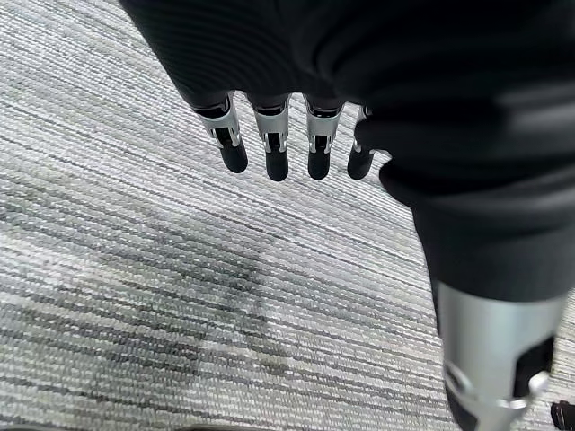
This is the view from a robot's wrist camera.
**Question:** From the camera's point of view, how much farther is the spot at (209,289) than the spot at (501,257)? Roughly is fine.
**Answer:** The depth gap between the spot at (501,257) and the farther spot at (209,289) is 17 cm.

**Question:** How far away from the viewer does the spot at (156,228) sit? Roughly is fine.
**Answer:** The camera sees the spot at (156,228) at a depth of 23 cm.

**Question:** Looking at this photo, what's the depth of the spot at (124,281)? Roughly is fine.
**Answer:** From the look of it, the spot at (124,281) is 20 cm from the camera.

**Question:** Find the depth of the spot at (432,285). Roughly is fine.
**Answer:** In this image, the depth of the spot at (432,285) is roughly 7 cm.

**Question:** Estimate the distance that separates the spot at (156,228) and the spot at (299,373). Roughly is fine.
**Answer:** Measured in 3D, the distance from the spot at (156,228) to the spot at (299,373) is 16 cm.

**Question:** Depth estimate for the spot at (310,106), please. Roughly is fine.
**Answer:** In camera coordinates, the spot at (310,106) has a depth of 14 cm.

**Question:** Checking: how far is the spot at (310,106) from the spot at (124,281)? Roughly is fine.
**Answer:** The spot at (124,281) lies at a distance from the spot at (310,106) of about 17 cm.

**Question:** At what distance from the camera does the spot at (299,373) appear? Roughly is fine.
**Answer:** Seen from the camera, the spot at (299,373) lies at a depth of 23 cm.

